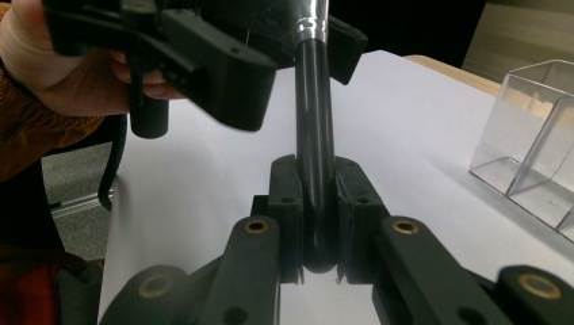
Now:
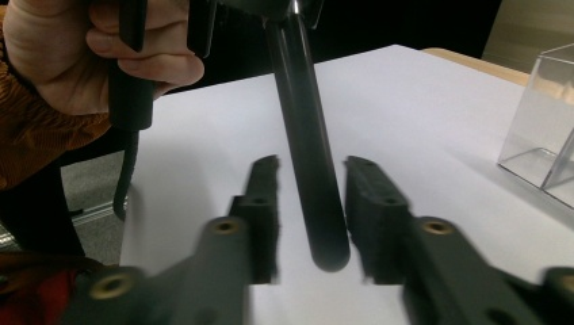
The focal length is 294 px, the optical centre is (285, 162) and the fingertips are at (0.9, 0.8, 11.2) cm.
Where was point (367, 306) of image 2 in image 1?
[342, 305]
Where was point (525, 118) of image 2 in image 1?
[495, 129]
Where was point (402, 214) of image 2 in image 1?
[375, 214]
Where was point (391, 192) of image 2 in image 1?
[365, 192]
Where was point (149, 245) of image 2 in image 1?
[134, 240]
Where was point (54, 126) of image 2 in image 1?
[49, 127]
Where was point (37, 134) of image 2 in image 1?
[30, 134]
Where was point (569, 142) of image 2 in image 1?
[531, 152]
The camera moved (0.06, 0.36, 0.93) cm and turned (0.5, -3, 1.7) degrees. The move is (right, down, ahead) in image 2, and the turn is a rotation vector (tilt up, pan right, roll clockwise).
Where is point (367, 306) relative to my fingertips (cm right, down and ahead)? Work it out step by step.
Match in image 1: (342, 305)
Lens distortion: small
Corrected for the turn = (342, 305) rotated by (-0.5, 3, -1.7) degrees = (363, 308)
Parallax in x = 363 - 367 = -4 px, too small to triangulate
Depth by eye ≈ 17.8 cm
Right of the camera = (x - centre x) × depth / focal length = (367 - 285) × 17.8 / 294 = 5.0 cm
Down from the camera = (y - centre y) × depth / focal length = (306 - 162) × 17.8 / 294 = 8.7 cm
From the fingertips = (right, down, depth) - fingertips = (5.0, 8.7, 17.8) - (0.9, 0.8, 11.2) = (4.1, 7.9, 6.6) cm
Is that point where the fingertips would close? no
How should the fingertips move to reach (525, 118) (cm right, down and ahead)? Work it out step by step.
Match in image 1: (495, 129)
Lens distortion: small
Corrected for the turn = (495, 129) rotated by (-0.5, 3, -1.7) degrees = (518, 124)
Parallax in x = 518 - 525 = -7 px, too small to triangulate
Depth by eye ≈ 23.1 cm
Right of the camera ≈ 19.1 cm
Down from the camera ≈ -3.5 cm
From the fingertips = (right, down, depth) - fingertips = (19.1, -3.5, 23.1) - (0.9, 0.8, 11.2) = (18.2, -4.3, 11.9) cm
Is that point where the fingertips would close? no
